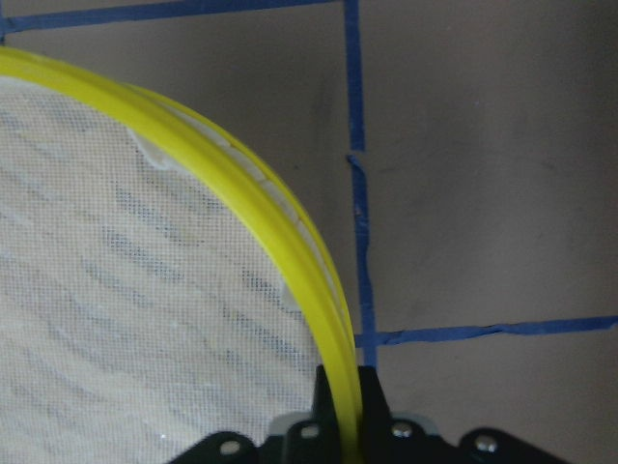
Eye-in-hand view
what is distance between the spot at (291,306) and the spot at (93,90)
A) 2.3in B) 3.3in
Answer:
B) 3.3in
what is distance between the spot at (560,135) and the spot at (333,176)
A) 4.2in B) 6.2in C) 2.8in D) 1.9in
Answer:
B) 6.2in
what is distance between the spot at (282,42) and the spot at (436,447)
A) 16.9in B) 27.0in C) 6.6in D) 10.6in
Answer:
D) 10.6in
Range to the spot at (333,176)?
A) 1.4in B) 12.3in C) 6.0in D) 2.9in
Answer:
B) 12.3in
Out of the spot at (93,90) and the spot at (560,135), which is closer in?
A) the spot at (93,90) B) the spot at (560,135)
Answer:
A) the spot at (93,90)
